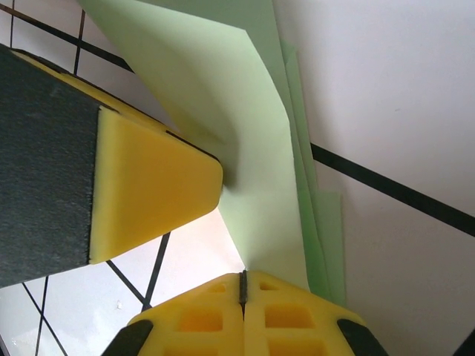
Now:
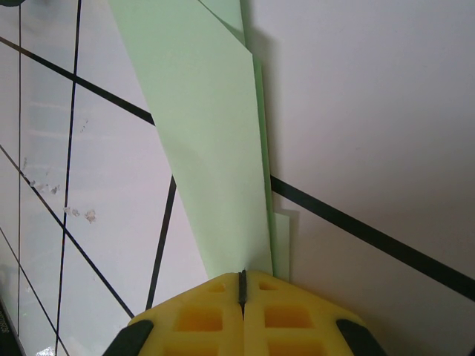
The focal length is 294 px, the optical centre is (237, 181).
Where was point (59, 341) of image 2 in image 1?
[44, 321]
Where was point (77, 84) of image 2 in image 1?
[82, 50]
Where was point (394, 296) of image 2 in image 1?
[421, 249]
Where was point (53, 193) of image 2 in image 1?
hidden
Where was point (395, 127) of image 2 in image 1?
[433, 86]
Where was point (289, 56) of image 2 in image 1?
[326, 19]
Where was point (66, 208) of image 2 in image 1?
hidden
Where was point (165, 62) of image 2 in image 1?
[190, 24]
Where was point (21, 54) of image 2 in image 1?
[13, 17]
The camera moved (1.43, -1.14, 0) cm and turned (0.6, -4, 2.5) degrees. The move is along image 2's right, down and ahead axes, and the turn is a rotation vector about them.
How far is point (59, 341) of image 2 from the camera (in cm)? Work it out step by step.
Same point in image 1: (44, 321)
Lens distortion: small
With the camera's turn undone = (44, 321) rotated by (-0.6, 4, -2.5) degrees = (77, 327)
Shift in x = 77 - 59 = 18 px
Pixels from centre = 77 - 237 = -160 px
Depth = (focal length * move right - pixels from centre * move ahead) / shift = (294 * 1.43 - (-160) * 0) / 18 = (420.42 - 0) / 18 = 420.42 / 18 = 23.4 cm
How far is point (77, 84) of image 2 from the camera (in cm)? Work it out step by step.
Same point in image 1: (82, 50)
Lens distortion: small
With the camera's turn undone = (82, 50) rotated by (-0.6, 4, -2.5) degrees = (103, 64)
Shift in x = 103 - 77 = 26 px
Pixels from centre = 103 - 237 = -134 px
Depth = (focal length * move right - pixels from centre * move ahead) / shift = (294 * 1.43 - (-134) * 0) / 26 = (420.42 - 0) / 26 = 420.42 / 26 = 16.2 cm
